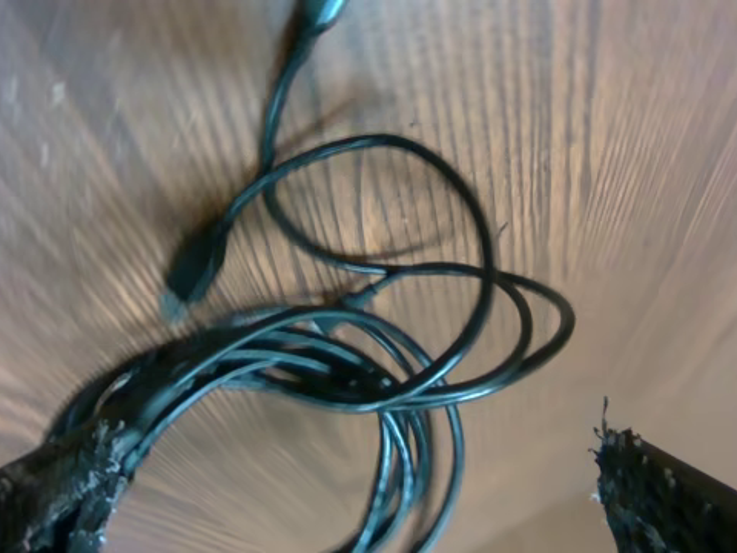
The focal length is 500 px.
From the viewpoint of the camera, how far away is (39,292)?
0.177m

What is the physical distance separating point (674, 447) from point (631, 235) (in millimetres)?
575

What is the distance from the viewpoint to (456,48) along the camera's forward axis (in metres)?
0.175

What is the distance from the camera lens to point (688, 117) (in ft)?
0.838

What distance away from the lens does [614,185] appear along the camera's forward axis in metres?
0.270

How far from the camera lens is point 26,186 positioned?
0.150 meters

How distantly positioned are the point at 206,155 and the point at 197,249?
41 mm

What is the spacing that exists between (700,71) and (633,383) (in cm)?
39.2

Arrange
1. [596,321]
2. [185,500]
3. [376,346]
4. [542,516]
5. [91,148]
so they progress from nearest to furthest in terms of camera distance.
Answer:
[91,148] → [376,346] → [185,500] → [596,321] → [542,516]

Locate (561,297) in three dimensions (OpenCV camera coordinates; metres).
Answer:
(0.130, 0.014, 0.336)

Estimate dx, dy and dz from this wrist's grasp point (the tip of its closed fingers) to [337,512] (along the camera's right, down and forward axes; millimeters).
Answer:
(-27, 182, 359)

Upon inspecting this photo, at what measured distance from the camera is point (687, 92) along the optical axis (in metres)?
0.241

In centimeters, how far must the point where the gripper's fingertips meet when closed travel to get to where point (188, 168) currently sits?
11.6

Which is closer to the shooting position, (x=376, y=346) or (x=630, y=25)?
(x=630, y=25)

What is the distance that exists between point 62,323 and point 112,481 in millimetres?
119

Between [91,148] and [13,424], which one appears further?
[13,424]

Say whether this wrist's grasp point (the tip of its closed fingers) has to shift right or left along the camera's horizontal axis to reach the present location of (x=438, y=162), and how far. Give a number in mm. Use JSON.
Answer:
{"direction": "right", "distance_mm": 31}

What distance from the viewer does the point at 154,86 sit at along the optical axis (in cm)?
14.5

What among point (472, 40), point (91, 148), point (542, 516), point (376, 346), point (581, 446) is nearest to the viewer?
point (91, 148)

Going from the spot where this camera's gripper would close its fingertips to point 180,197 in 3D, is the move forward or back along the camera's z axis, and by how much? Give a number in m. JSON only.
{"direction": "forward", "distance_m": 0.078}

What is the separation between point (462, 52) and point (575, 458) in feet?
2.113

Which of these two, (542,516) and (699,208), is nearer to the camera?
(699,208)

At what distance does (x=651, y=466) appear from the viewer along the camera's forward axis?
0.080m

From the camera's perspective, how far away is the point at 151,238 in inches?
7.08

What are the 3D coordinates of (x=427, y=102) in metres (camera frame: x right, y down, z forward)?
(0.022, -0.065, 0.186)

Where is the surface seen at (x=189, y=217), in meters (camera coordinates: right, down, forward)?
(-0.065, -0.021, 0.180)

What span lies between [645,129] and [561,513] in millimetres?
808
